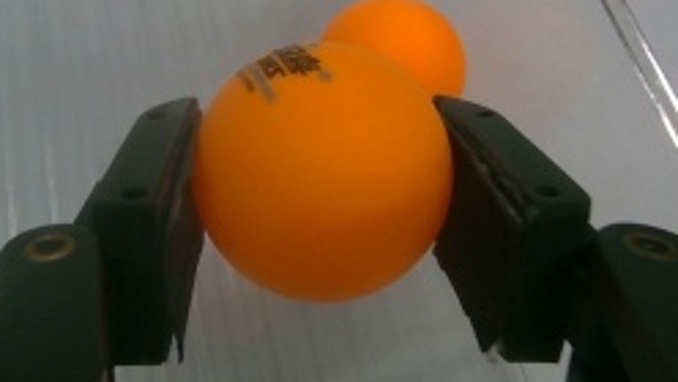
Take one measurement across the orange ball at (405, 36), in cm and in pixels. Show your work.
Physical span ~ 3.3 cm
Edges: (349, 8), (466, 67)
Span in pixels = sqrt((466 - 349)**2 + (67 - 8)**2) = 131 px
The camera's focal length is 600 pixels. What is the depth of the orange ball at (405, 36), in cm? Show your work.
Depth = focal length * physical span / span in pixels = 600 * 3.3 / 131 = 15.1 cm
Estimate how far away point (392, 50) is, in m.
0.14
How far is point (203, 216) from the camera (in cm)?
8.6
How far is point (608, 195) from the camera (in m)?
0.19
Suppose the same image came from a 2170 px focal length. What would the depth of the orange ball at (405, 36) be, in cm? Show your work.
Depth = focal length * physical span / span in pixels = 2170 * 3.3 / 131 = 54.7 cm
